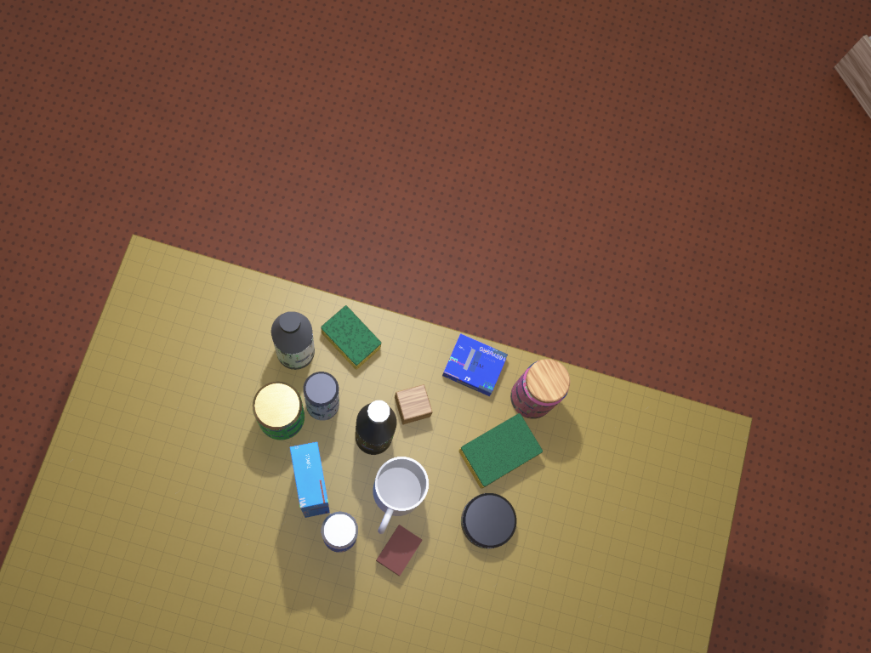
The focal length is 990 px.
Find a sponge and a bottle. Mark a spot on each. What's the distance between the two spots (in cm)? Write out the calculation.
Sponge: at (500, 451), depth: about 156.5 cm
Bottle: at (293, 340), depth: about 146.6 cm
Offset across the image: about 35.9 cm
Depth offset = 156.5 - 146.6 = 9.9 cm
Straight-line distance = sqrt(offset across the image^2 + depth offset^2) = sqrt(35.9^2 + 9.9^2) = 37.2 cm
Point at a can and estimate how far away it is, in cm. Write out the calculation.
Pixel: (321, 395)
Edge pixels: (304, 396), (338, 396)
Span in pixels = 338 - 304 = 34 px
Physical span: about 5.0 cm
Depth = focal length * physical span / span in pixels = 990 * 5.0 / 34 = 145.6 cm
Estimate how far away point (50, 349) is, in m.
2.233
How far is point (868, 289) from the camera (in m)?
2.454
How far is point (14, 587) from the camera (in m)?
1.484
